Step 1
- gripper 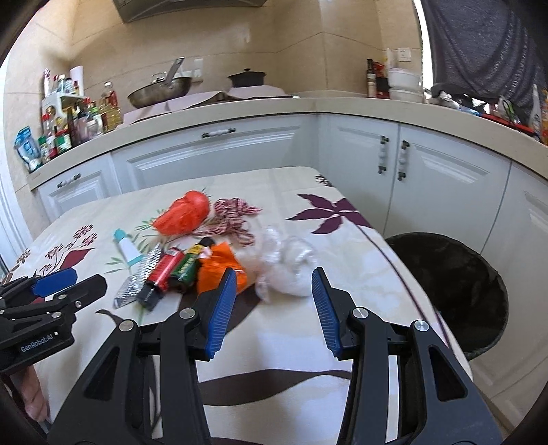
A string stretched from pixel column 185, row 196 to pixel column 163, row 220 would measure 6.0 centimetres.
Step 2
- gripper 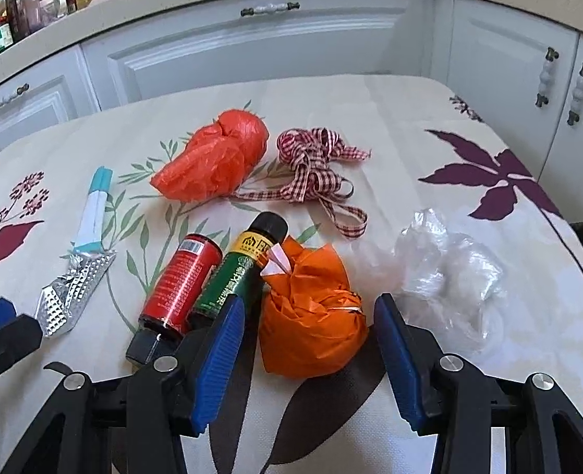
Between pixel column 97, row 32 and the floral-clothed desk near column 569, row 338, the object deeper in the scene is pixel column 97, row 32.
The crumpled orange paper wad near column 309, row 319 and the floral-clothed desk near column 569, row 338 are 13.5 centimetres apart.
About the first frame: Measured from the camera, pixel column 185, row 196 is 27.2 centimetres away.
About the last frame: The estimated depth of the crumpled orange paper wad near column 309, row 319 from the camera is 10.5 centimetres.
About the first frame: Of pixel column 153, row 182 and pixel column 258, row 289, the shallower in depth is pixel column 258, row 289.
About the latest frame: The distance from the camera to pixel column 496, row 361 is 11.4 centimetres.
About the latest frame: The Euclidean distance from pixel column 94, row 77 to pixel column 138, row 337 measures 63.0 centimetres.
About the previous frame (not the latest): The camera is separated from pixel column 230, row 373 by 11.4 centimetres.
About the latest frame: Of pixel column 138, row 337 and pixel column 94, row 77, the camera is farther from pixel column 94, row 77.
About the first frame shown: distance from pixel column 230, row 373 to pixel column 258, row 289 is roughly 7.4 centimetres
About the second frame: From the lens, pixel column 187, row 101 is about 36.3 centimetres away.
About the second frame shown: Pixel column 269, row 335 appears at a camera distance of 11.2 centimetres.
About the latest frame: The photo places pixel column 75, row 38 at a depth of 42.6 centimetres.
